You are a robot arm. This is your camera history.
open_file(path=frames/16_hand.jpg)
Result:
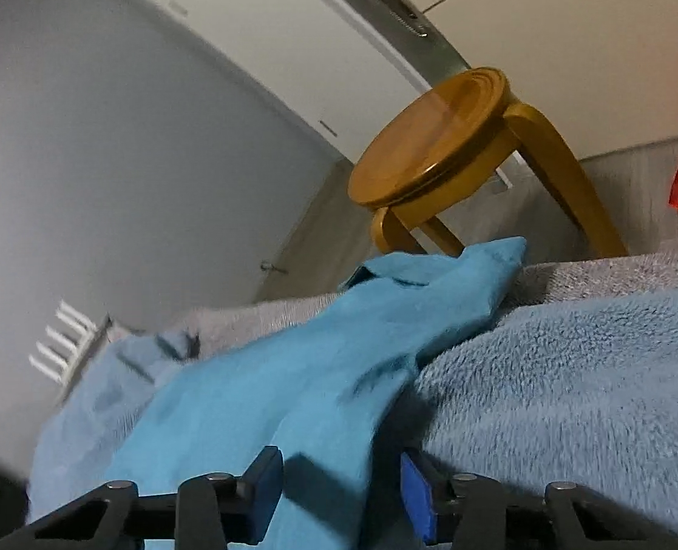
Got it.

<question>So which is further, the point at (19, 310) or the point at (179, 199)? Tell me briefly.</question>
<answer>It would be the point at (179, 199).</answer>
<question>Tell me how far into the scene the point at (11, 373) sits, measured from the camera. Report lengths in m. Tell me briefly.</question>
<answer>It's roughly 1.48 m from the lens.</answer>
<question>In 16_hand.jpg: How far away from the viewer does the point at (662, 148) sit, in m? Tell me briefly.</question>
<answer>Roughly 0.99 m from the viewpoint.</answer>
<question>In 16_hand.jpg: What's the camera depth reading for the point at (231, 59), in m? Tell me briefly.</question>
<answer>I'd estimate 2.22 m.</answer>
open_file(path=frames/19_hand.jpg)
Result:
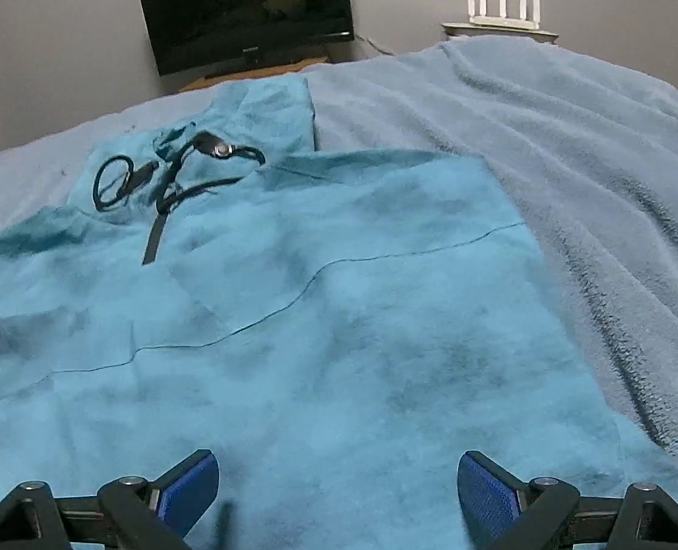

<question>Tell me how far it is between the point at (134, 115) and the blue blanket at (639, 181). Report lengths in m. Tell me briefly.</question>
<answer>That's roughly 0.89 m.</answer>
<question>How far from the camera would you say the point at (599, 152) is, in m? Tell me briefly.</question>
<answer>Around 0.39 m.</answer>
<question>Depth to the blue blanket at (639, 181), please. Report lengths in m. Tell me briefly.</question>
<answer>About 0.33 m from the camera.</answer>
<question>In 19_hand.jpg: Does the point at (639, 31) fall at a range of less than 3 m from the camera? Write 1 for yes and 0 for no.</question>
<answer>1</answer>
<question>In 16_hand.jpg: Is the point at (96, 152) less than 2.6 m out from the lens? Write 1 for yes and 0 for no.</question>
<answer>1</answer>
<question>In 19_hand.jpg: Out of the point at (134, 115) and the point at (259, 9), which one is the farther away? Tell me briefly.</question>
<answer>The more distant is the point at (259, 9).</answer>
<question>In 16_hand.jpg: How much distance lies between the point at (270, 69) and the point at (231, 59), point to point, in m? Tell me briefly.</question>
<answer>The distance is about 0.26 m.</answer>
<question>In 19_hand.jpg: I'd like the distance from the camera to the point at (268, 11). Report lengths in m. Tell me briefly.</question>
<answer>The point at (268, 11) sits about 1.56 m away.</answer>
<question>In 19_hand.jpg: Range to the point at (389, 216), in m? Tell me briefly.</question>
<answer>0.36 m.</answer>
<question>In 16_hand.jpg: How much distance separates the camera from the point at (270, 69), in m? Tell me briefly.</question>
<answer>Maybe 2.16 m.</answer>
